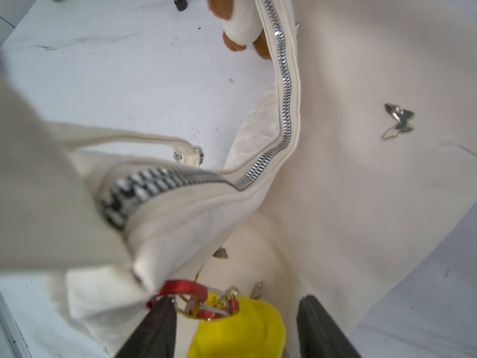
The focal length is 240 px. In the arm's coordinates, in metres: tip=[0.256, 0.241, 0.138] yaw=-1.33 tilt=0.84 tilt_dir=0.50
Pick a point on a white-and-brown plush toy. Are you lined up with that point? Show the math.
White-and-brown plush toy: pixel (233, 5)
Where the gripper would land if lowered vertically: (278, 284)
Gap right in the image ≈ -0.013 m
Gap up in the image ≈ 0.194 m
Image right, in the arm's axes = (cos(yaw), sin(yaw)) = (cos(-1.33), sin(-1.33)) = (0.238, -0.971)
Image up, in the arm's axes = (-sin(yaw), cos(yaw)) = (0.971, 0.238)
Move = gap right * image right + gap up * image up = -0.013 * (0.238, -0.971) + 0.194 * (0.971, 0.238) = (0.185, 0.059) m
Goal = tip + move = (0.256, 0.241) + (0.185, 0.059) = (0.441, 0.300) m
Distance to move = sqrt(0.185^2 + 0.059^2) = 0.194 m
Lined up (within 0.02 m)? 0.194 >= 0.02, so no
